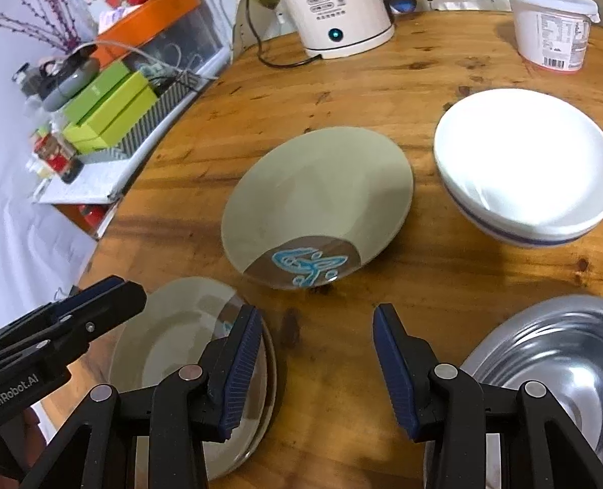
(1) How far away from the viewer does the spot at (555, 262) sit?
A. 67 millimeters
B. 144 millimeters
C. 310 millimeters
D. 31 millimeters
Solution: B.
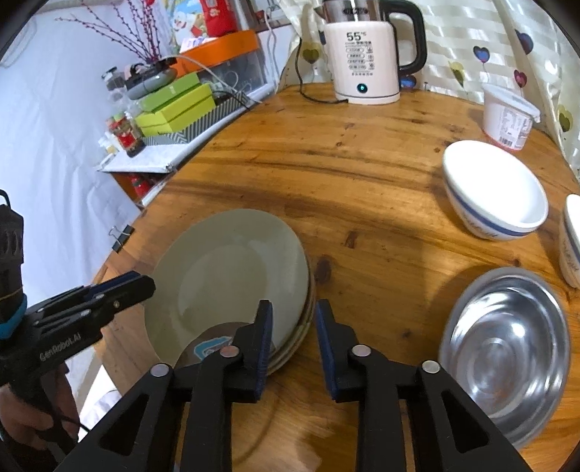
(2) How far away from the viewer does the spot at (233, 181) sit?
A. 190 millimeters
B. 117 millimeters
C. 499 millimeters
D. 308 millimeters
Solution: D.
